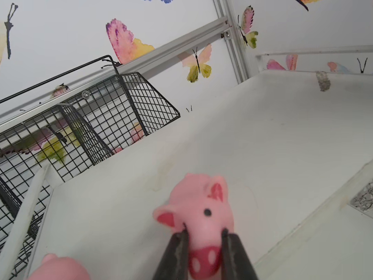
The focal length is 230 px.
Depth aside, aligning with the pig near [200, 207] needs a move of 0.1 centimetres to the left and 1.1 centimetres up.
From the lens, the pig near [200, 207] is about 9.6 centimetres away.
